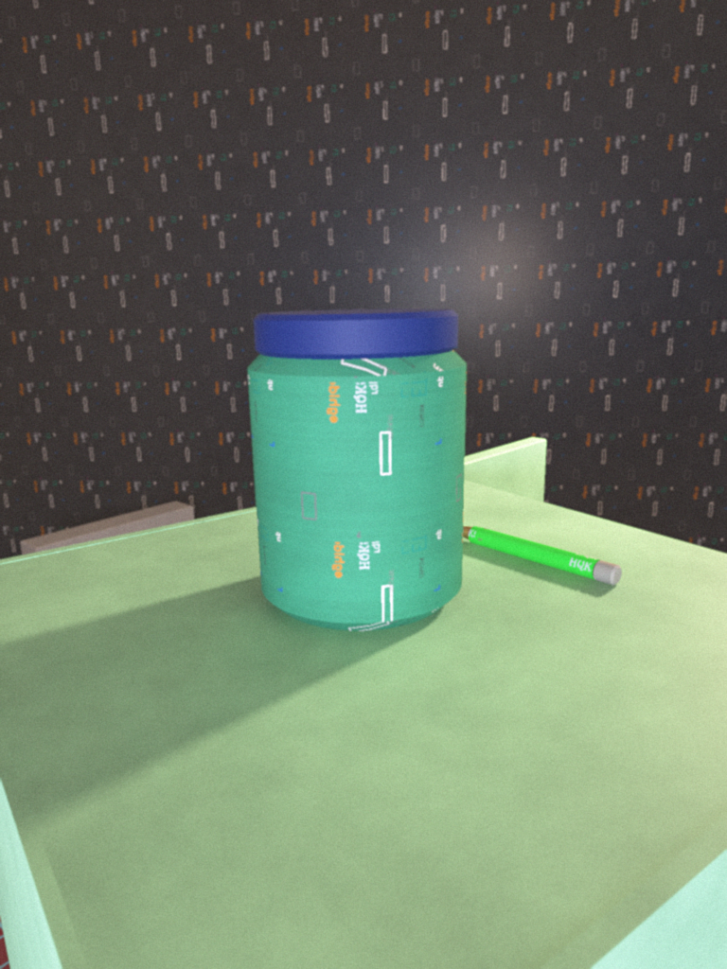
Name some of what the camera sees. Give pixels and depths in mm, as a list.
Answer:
- pen [544,554]: 316 mm

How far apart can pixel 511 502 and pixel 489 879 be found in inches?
11.25

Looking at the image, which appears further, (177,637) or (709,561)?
(709,561)

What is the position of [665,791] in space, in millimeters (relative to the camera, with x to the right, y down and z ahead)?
(76, 77, 175)

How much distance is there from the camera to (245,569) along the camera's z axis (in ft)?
1.060

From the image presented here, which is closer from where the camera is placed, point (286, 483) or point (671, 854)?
point (671, 854)

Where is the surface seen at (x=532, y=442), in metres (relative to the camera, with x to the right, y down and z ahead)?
(0.141, -0.035, 0.583)

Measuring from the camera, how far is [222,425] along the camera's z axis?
2776 millimetres

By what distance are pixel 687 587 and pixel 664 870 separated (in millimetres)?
165

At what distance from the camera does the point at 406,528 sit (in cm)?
24.8

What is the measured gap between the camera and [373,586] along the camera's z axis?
251mm

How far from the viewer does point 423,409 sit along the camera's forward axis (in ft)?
0.789

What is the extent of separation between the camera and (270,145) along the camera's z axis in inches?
97.84

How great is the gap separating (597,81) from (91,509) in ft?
8.138

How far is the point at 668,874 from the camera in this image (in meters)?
0.149

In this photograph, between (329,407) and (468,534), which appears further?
(468,534)

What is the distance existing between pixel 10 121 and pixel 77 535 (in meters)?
1.572

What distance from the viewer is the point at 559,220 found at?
2.446 metres
